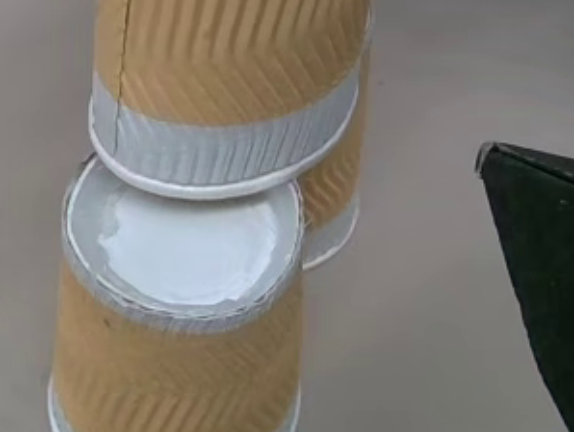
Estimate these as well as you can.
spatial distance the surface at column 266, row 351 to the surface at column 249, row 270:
2 cm
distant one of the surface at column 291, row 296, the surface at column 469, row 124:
The surface at column 469, row 124
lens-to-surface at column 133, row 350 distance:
15 cm
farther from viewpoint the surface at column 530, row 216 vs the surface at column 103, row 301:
The surface at column 103, row 301
